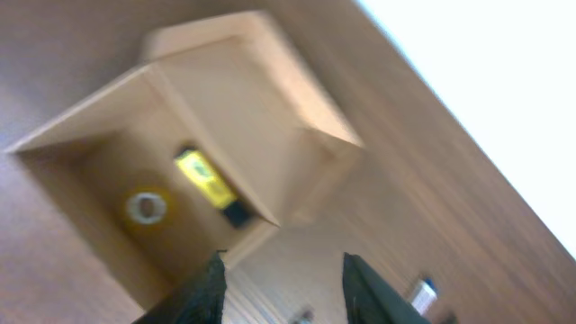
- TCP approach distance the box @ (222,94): 23.2 cm
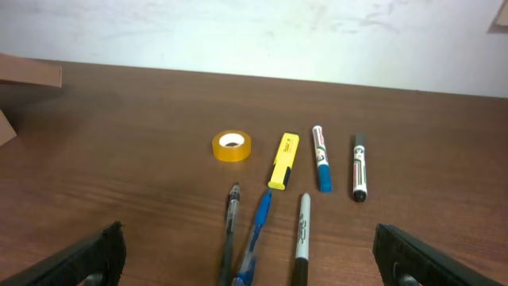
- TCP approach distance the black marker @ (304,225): 14.1 cm
